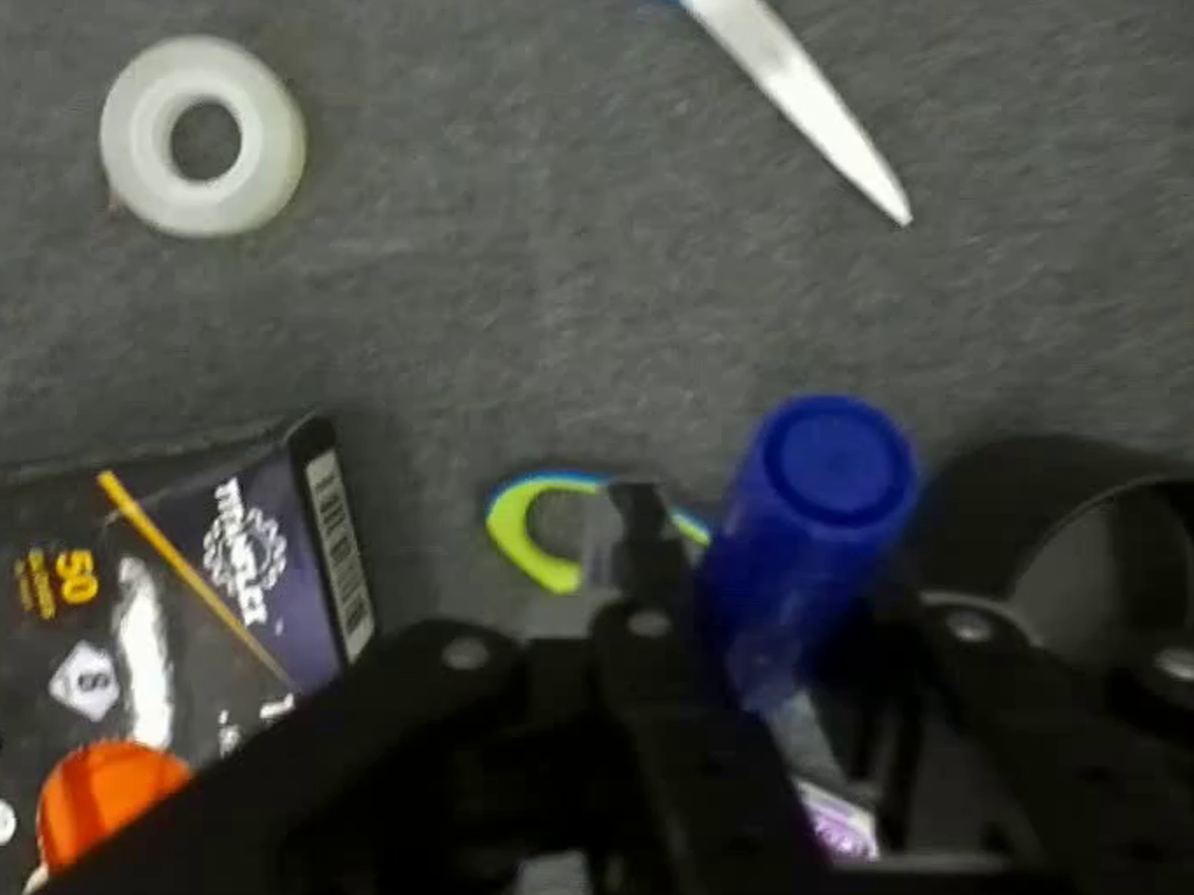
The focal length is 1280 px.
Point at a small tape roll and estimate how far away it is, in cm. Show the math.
Position in the image: (196, 72)
Edges: (100, 137), (305, 137)
Span in the image = 305 - 100 = 205 px
Real span ≈ 5.6 cm
Depth = focal length × real span / span in the image = 1280 × 5.6 / 205 = 35.0 cm
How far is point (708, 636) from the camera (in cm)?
14.0
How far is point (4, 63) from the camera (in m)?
0.372
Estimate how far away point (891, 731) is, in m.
0.138
